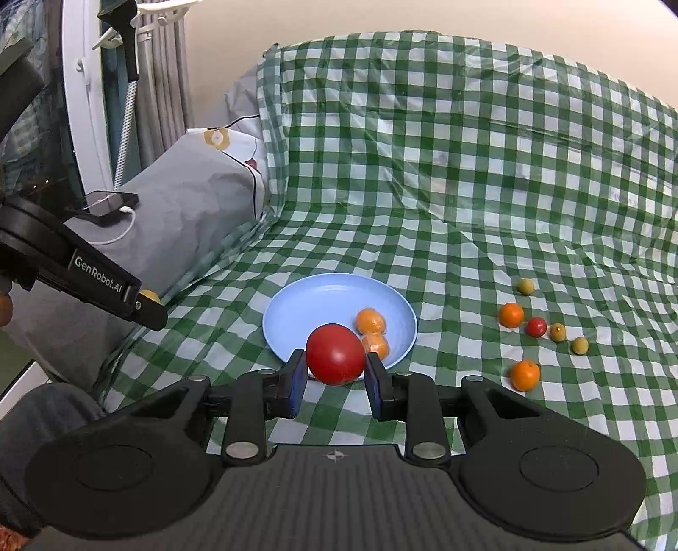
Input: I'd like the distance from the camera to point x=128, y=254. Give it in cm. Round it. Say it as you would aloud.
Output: thirty-six centimetres
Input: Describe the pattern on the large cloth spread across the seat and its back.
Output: It has a green and white checked pattern.
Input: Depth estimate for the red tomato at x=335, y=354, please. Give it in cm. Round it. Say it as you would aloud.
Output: thirteen centimetres
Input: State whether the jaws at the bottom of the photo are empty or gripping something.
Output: They are gripping a round, shiny red item.
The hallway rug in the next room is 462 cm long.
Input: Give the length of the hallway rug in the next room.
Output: The hallway rug is 462 cm long.
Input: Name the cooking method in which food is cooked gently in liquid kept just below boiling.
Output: Simmering
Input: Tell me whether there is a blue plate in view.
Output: Yes, there is.
